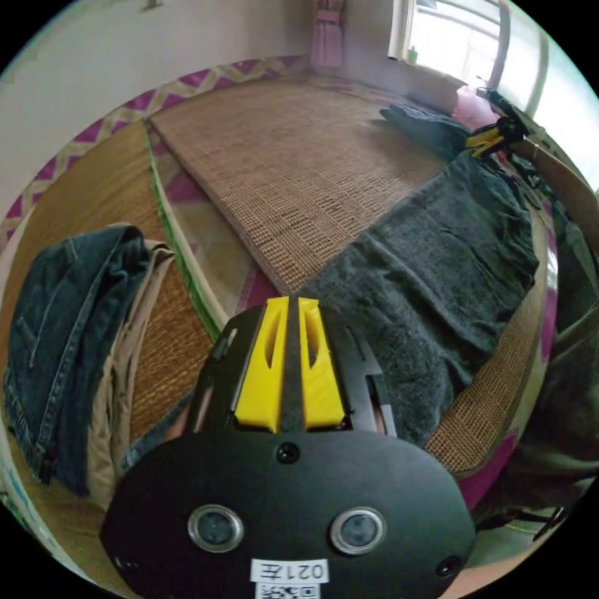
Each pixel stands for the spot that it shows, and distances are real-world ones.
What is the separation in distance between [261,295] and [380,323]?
0.564 feet

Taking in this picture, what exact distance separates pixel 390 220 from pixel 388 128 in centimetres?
56.9

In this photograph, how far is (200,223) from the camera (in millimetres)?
344

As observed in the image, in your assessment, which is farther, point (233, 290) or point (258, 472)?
point (233, 290)

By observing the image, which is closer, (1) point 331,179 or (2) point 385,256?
(2) point 385,256

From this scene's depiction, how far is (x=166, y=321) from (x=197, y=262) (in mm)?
111

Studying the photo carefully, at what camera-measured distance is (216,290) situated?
291 mm

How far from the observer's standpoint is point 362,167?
1.406 ft

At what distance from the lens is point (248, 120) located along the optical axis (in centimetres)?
57.6

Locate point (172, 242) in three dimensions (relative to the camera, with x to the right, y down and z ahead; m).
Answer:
(-0.219, -0.098, 0.305)

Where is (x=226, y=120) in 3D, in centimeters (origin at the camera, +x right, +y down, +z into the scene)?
(-28.6, -71.2, 59.0)

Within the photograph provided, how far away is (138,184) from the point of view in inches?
15.67

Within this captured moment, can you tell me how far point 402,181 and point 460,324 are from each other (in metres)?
0.361

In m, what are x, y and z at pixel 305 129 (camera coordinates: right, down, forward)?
(0.024, -0.548, 0.524)

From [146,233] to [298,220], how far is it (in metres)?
0.296

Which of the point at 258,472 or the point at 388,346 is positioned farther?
the point at 388,346

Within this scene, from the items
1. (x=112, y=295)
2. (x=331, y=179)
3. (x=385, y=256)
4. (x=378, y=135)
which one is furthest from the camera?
(x=378, y=135)

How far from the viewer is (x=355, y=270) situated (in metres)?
0.301

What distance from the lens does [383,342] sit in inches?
10.13

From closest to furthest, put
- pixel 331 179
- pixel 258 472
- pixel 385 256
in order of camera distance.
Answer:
pixel 258 472, pixel 385 256, pixel 331 179

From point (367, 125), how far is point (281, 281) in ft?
2.379

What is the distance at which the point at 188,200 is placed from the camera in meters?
0.374

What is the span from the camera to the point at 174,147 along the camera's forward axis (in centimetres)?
49.9
